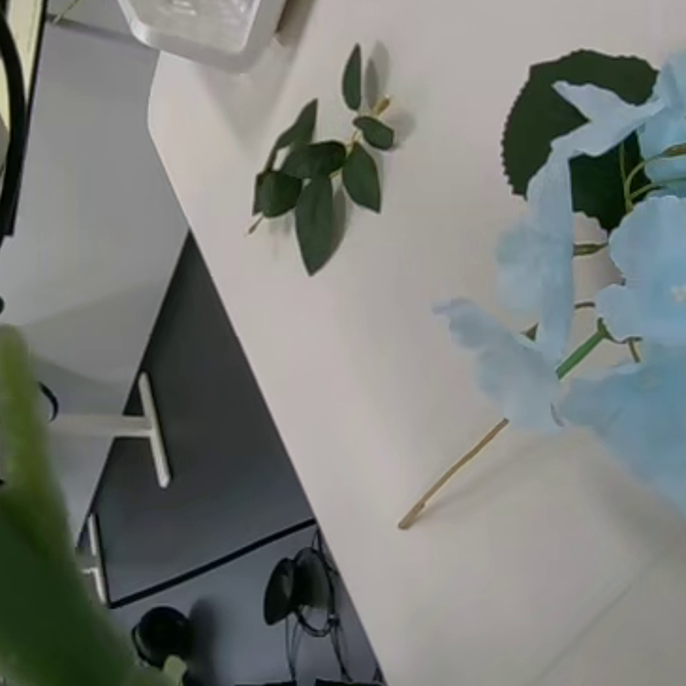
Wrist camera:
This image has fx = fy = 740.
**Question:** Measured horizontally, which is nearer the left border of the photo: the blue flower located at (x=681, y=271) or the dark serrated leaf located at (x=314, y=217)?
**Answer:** the dark serrated leaf

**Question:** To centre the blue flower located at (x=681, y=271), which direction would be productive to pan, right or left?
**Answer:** right

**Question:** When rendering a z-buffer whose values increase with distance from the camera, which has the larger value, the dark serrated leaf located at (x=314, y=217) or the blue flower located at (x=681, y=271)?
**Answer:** the dark serrated leaf

